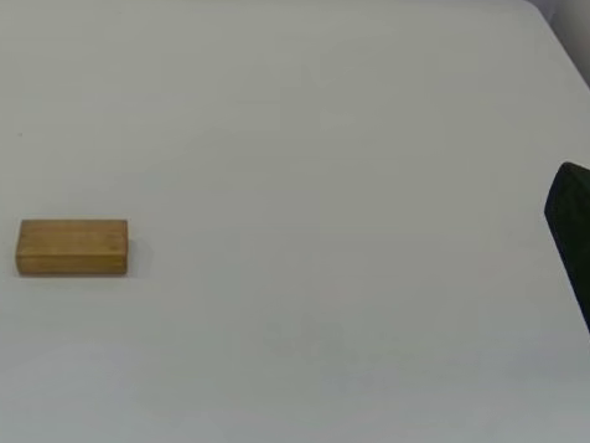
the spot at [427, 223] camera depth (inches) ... 17.5
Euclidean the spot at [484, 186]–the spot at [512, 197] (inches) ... 0.6
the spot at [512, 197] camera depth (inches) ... 18.5
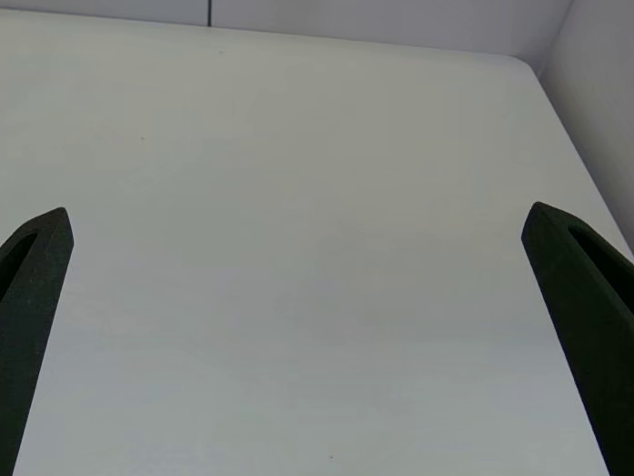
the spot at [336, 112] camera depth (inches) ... 20.9
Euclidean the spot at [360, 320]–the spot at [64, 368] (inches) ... 6.9
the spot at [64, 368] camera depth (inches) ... 12.1
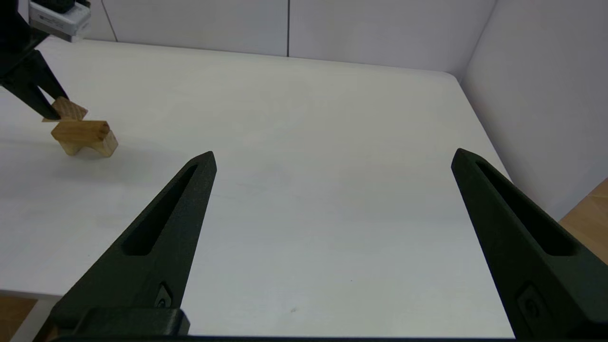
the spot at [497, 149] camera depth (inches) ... 19.2
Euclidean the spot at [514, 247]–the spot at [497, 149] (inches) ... 19.0
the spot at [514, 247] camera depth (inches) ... 3.2
